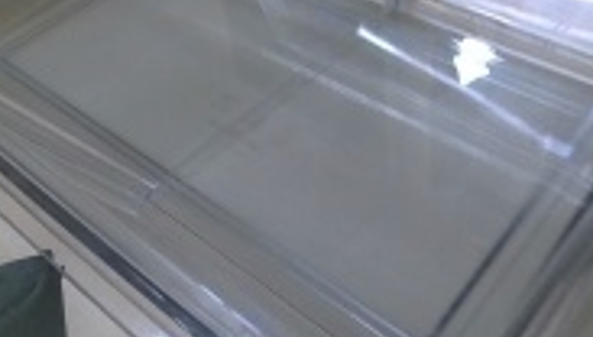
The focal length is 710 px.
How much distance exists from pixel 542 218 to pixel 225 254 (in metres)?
0.090

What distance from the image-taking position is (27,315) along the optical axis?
8.0cm

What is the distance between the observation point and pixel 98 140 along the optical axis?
0.800 feet

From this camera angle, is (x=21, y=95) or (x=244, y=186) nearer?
(x=244, y=186)

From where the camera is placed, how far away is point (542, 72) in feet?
0.793

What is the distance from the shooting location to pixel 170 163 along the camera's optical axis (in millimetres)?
231

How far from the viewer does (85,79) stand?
0.270m

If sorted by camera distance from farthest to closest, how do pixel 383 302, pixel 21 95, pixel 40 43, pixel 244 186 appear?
pixel 40 43, pixel 21 95, pixel 244 186, pixel 383 302

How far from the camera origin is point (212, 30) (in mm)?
283

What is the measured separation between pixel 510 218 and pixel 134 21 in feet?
0.575

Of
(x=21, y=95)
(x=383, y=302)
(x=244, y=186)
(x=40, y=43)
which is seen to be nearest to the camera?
(x=383, y=302)

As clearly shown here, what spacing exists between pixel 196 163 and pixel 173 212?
0.021m

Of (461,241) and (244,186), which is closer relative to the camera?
(461,241)

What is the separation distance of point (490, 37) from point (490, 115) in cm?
4.1

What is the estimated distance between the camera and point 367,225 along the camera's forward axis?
0.203m

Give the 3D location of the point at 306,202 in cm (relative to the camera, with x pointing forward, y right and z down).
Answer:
(21.2, 0.3, 1.1)

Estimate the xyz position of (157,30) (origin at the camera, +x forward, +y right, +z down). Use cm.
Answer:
(28.8, -5.6, -5.4)

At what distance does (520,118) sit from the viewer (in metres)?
0.227

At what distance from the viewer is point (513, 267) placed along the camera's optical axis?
188mm

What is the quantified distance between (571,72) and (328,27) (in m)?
0.089

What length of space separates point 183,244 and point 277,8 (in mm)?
122

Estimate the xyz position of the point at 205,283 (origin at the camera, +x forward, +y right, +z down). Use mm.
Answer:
(194, -25, 32)

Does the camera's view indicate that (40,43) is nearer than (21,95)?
No
